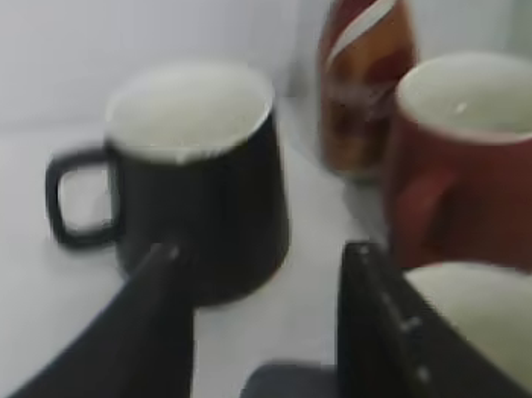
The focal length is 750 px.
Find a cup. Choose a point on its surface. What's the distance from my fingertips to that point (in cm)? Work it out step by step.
Where the fingertips would meet: at (261, 293), depth ~ 12.0 cm
Cup: at (192, 158), depth ~ 31.8 cm
Ahead = object depth - fingertip depth = 31.8 - 12.0 = 19.8 cm
Right of the fingertips ~ -2.6 cm
Down from the fingertips ~ -0.5 cm
Total distance = sqrt(ahead**2 + right**2 + down**2) = sqrt(19.8**2 + (-2.6)**2 + (-0.5)**2) = 20.0 cm
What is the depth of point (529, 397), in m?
0.076
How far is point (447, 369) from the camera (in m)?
0.080
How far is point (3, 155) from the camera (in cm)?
47.8
